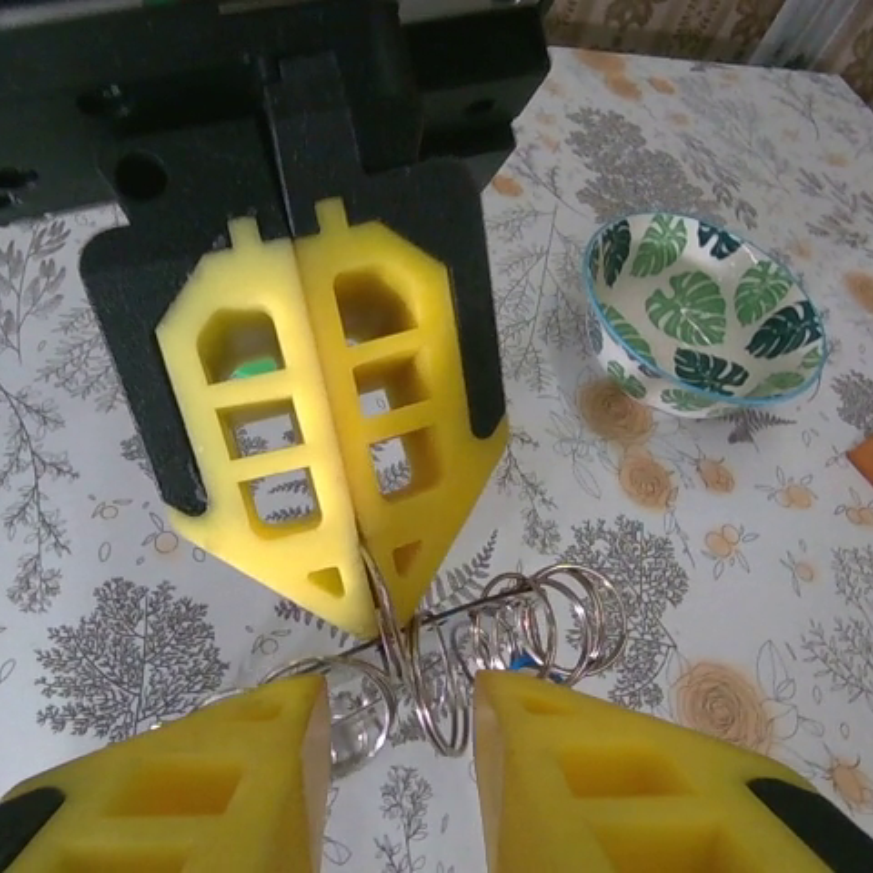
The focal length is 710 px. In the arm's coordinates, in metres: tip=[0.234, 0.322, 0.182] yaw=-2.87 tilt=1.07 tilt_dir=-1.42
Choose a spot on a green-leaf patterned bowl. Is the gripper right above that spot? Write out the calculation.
Green-leaf patterned bowl: pixel (710, 331)
Going straight down, the gripper lands at: (289, 846)
Offset right in the picture ≈ 0.206 m
Offset up in the picture ≈ 0.241 m
Picture right, in the arm's axes = (cos(yaw), sin(yaw)) = (cos(-2.87), sin(-2.87)) = (-0.963, -0.268)
Picture up, in the arm's axes = (-sin(yaw), cos(yaw)) = (0.268, -0.963)
Move = offset right × picture right + offset up × picture up = 0.206 × (-0.963, -0.268) + 0.241 × (0.268, -0.963) = (-0.134, -0.287) m
Goal = tip + move = (0.234, 0.322) + (-0.134, -0.287) = (0.100, 0.035) m
Length of the move = √((-0.134)² + (-0.287)²) = 0.317 m
Lined up (within 0.02 m)? 0.317 ≥ 0.02, so no
